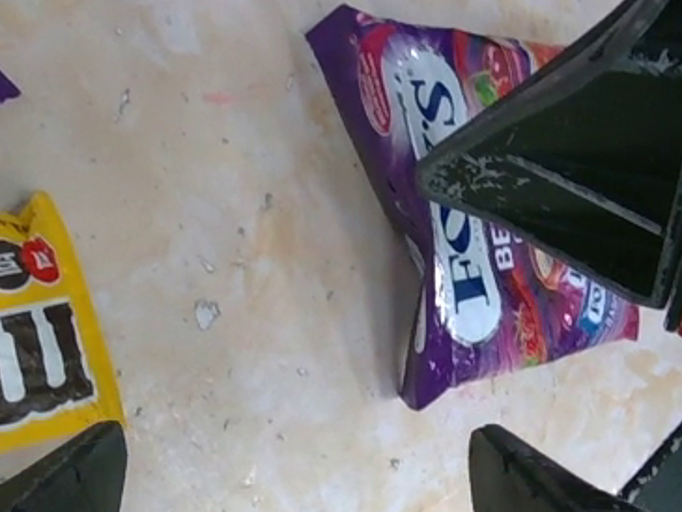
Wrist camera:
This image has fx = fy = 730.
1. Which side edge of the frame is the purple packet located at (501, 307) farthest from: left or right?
left
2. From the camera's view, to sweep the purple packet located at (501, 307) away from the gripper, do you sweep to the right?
yes
